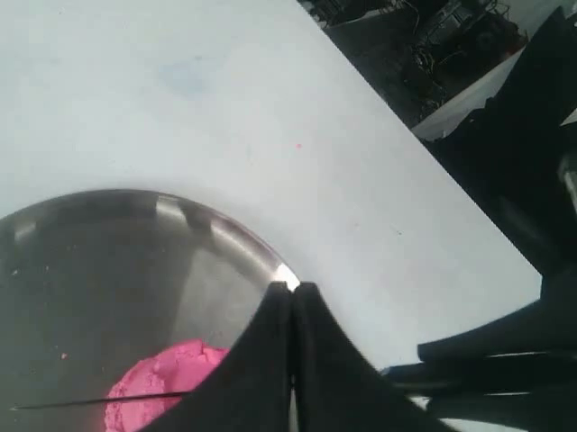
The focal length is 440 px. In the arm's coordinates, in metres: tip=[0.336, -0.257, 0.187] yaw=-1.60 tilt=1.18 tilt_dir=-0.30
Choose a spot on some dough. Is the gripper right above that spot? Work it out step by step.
Dough: pixel (167, 382)
Where the gripper would land: below the picture
Error right in the picture ≈ 0.011 m
Error up in the picture ≈ 0.024 m
Picture right, in the arm's axes = (cos(yaw), sin(yaw)) = (cos(-1.60), sin(-1.60)) = (-0.029, -1.000)
Picture up, in the arm's axes = (-sin(yaw), cos(yaw)) = (1.000, -0.029)
Move = error right × picture right + error up × picture up = 0.011 × (-0.029, -1.000) + 0.024 × (1.000, -0.029) = (0.024, -0.012) m
New position = tip + move = (0.336, -0.257) + (0.024, -0.012) = (0.360, -0.269) m
Length of the move = √(0.024² + (-0.012)²) = 0.027 m
Lined up (within 0.02 m)? 0.027 ≥ 0.02, so no
